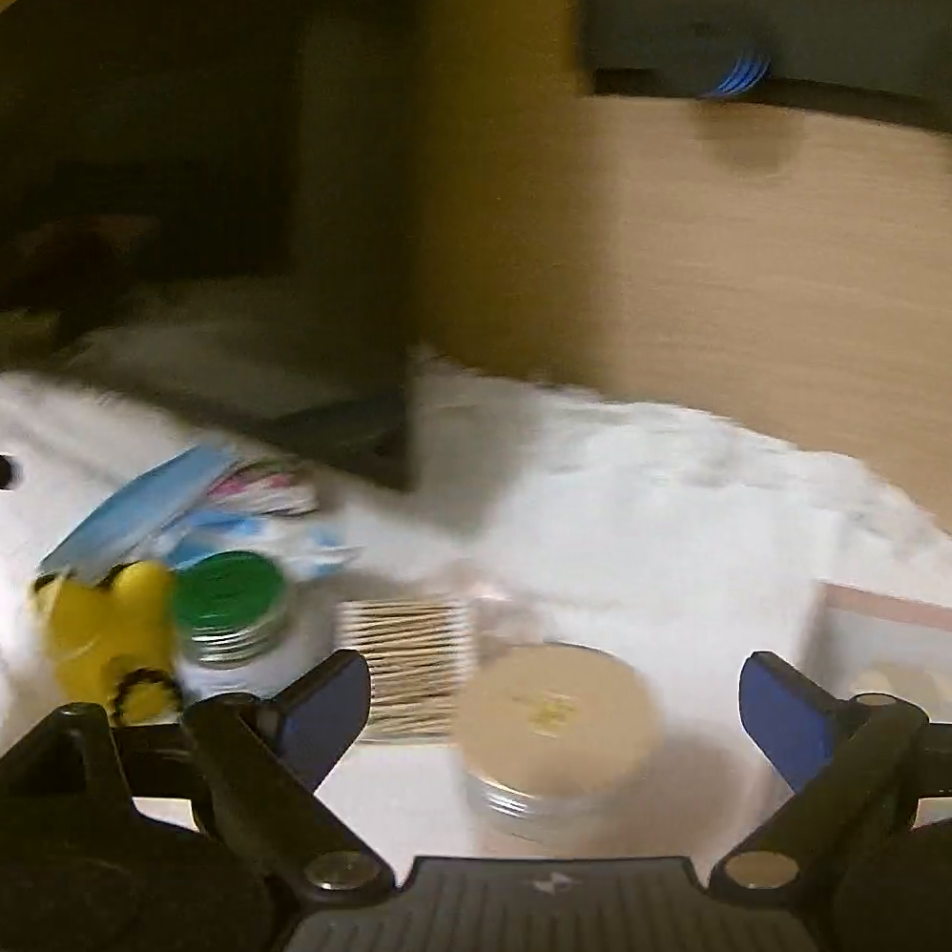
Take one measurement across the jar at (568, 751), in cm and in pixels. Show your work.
True size: about 6.5 cm
Edges: (459, 751), (655, 751)
Size in pixels = 655 - 459 = 196 px
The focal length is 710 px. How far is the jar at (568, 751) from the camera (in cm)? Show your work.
Distance = focal length * true size / size in pixels = 710 * 6.5 / 196 = 23.5 cm
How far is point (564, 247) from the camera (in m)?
0.427
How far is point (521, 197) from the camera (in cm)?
42.4
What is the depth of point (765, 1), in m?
0.288
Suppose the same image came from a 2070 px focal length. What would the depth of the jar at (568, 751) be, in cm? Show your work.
Distance = focal length * true size / size in pixels = 2070 * 6.5 / 196 = 68.6 cm
